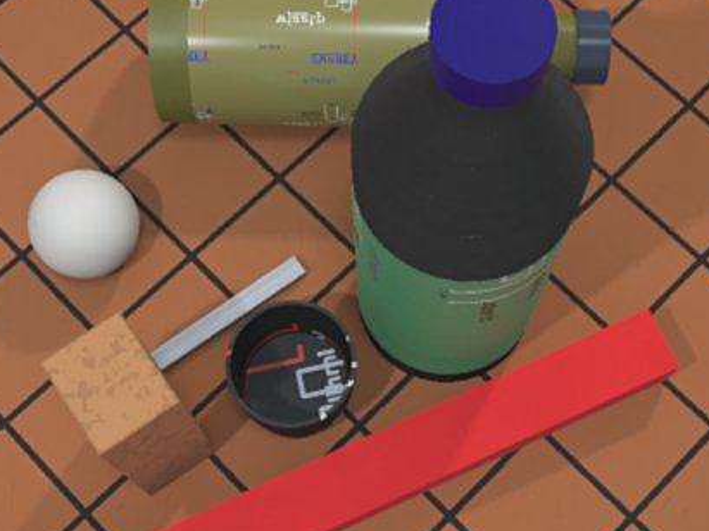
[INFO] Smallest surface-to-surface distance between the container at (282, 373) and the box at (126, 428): 1.6 cm
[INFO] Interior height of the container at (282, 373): 3.3 cm
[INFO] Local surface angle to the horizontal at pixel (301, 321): 85°
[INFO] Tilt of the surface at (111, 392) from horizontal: 0°
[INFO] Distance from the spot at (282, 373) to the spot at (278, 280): 3.8 cm
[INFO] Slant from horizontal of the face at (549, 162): 63°
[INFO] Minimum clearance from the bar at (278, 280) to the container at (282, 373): 1.3 cm
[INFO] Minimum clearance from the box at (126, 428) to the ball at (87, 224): 4.4 cm
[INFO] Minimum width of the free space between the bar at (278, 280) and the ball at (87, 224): 3.5 cm
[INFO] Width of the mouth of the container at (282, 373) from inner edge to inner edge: 4.5 cm
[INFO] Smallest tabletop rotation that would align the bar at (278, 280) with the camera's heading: 57°
